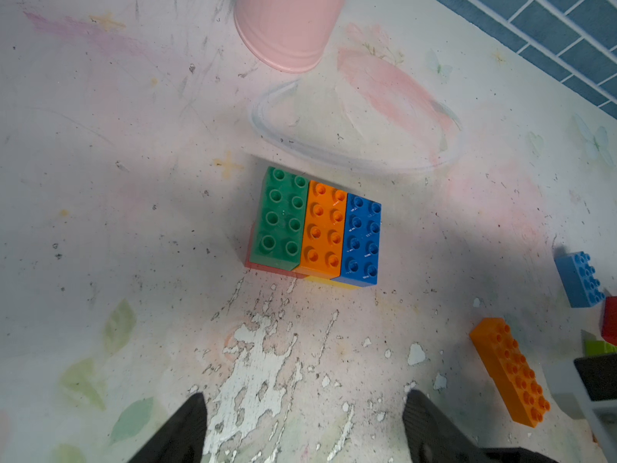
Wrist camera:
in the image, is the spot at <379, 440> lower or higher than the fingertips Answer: Lower.
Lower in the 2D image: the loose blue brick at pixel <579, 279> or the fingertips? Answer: The fingertips.
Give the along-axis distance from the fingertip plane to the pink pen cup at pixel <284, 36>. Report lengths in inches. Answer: About 8.5 in.
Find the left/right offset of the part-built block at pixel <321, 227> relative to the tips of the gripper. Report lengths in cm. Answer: Right 1.2 cm.
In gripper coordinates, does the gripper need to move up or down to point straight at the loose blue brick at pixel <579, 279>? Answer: Down.
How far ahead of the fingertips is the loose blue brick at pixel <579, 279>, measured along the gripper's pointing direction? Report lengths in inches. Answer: About 8.4 in.
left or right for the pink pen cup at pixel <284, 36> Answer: Left.
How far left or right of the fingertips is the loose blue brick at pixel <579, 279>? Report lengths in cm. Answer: Right 34.6 cm.
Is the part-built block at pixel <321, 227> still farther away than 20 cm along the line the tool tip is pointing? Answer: No.
